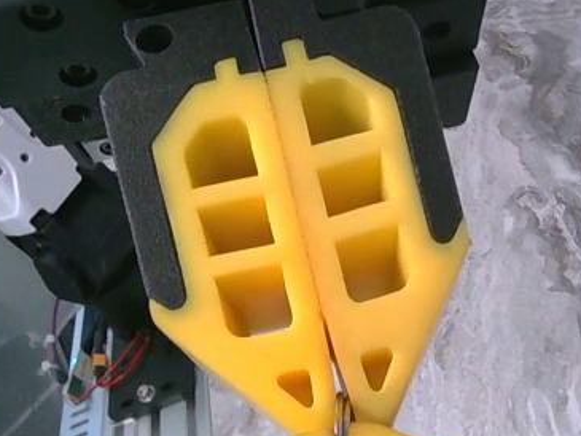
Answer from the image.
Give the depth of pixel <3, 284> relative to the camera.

around 0.674 metres

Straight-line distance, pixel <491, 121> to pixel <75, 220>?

around 0.348 metres

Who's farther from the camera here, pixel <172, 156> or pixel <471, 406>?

pixel <471, 406>

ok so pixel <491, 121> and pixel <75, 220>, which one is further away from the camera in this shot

pixel <491, 121>

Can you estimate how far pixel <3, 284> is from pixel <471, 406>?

around 0.513 metres

